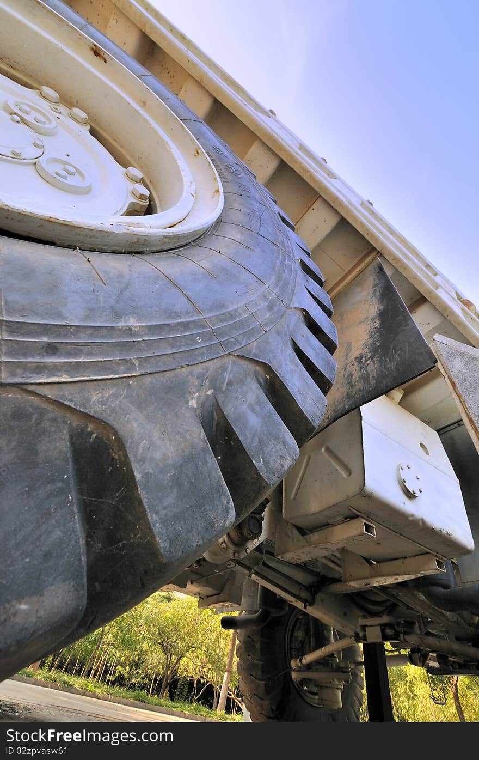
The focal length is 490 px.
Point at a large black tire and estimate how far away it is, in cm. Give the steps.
Location: (279, 683)
Edges: (237, 648), (358, 719)
Span in pixels = √((358 - 237)² + (719 - 648)²) = 140 px
True span ≈ 92.3 cm
Depth = focal length · true span / span in pixels = 490 · 92.3 / 140 = 323.1 cm
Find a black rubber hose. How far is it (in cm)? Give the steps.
Location: (258, 617)
Edges: (225, 628), (284, 600)
Span in pixels = √((284 - 225)² + (628 - 600)²) = 65 px
True span ≈ 42.6 cm
Depth = focal length · true span / span in pixels = 490 · 42.6 / 65 = 321.1 cm
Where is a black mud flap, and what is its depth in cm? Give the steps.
Location: (373, 342)
Edges: (361, 405), (380, 262)
Span in pixels = √((380 - 361)² + (405 - 262)²) = 144 px
True span ≈ 58.5 cm
Depth = focal length · true span / span in pixels = 490 · 58.5 / 144 = 199.1 cm
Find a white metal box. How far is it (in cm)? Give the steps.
Location: (380, 484)
Edges: (301, 449), (468, 523)
Span in pixels = √((468 - 301)² + (523 - 449)²) = 183 px
True span ≈ 74.5 cm
Depth = focal length · true span / span in pixels = 490 · 74.5 / 183 = 199.5 cm
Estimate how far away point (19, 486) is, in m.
0.79
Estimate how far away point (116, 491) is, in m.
0.86
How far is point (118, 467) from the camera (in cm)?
86.8
